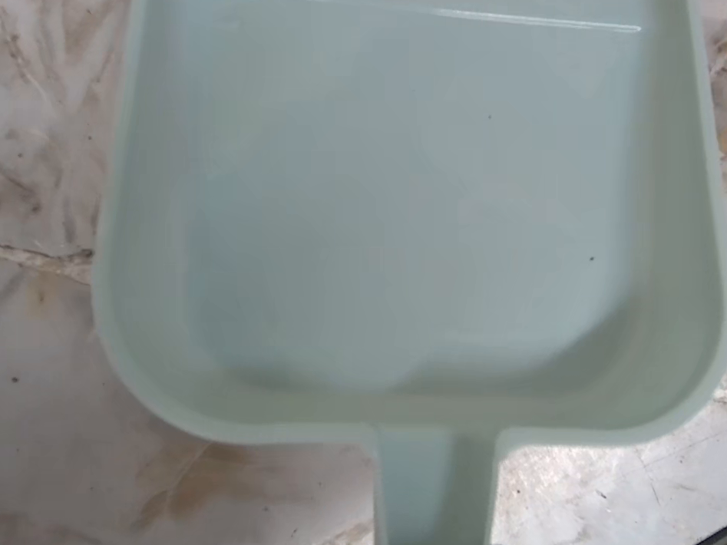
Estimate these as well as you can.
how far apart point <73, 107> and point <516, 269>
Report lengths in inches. About 6.3 inches
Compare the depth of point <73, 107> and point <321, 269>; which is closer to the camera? Point <321, 269>
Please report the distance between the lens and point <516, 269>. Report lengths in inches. About 4.7 inches
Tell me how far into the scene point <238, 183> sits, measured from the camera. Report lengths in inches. About 4.9 inches
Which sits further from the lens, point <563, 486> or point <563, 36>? Point <563, 486>
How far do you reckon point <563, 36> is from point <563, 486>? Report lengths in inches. About 5.2 inches
